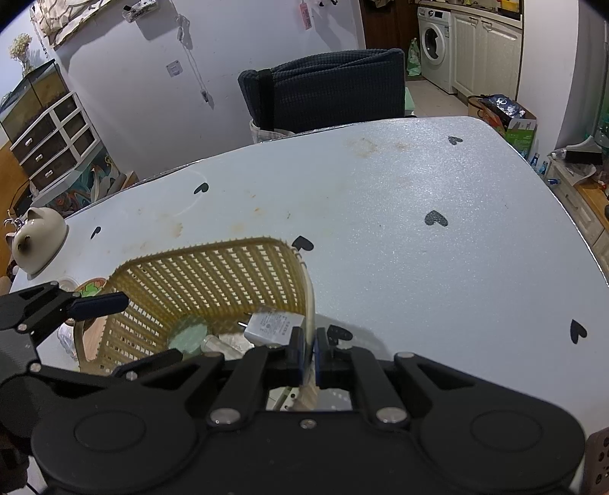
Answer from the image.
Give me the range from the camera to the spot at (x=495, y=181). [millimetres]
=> 321mm
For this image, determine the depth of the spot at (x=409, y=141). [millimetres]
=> 402mm
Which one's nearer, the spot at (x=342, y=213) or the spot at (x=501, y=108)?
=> The spot at (x=342, y=213)
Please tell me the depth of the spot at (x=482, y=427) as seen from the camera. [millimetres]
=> 46mm
